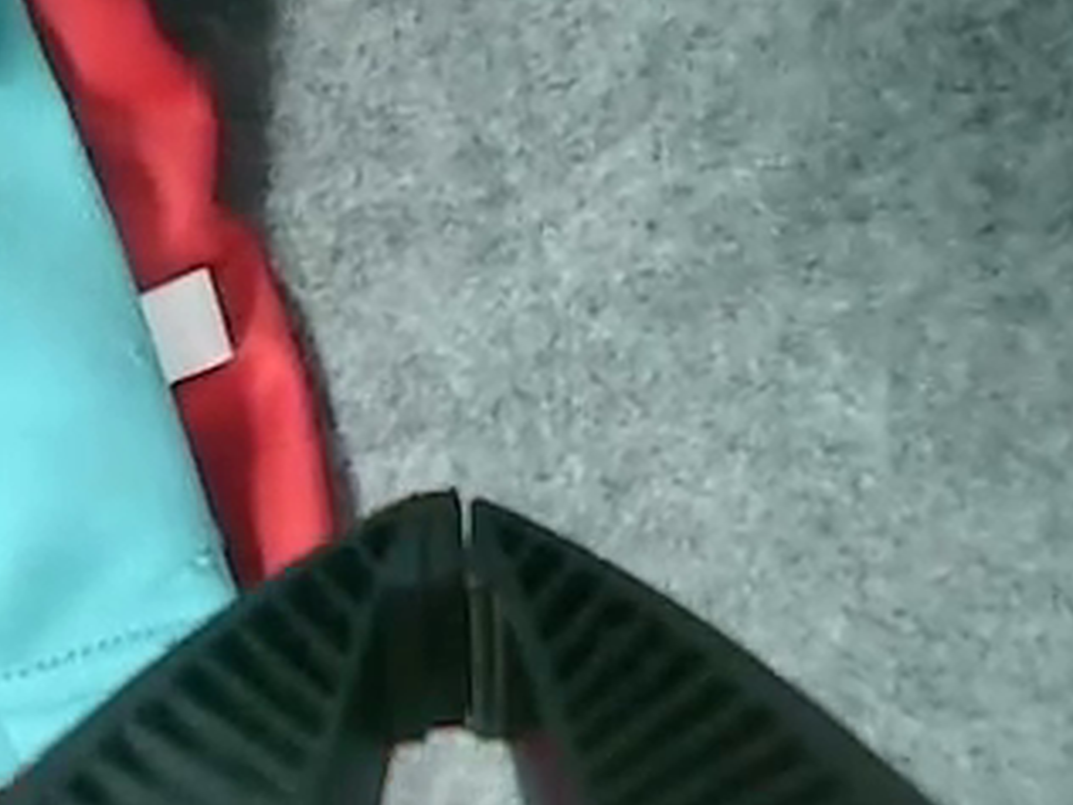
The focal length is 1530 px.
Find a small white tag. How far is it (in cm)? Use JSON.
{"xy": [185, 310], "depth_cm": 20.7}
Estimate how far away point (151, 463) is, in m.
0.202
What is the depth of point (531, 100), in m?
0.211
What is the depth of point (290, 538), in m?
0.216
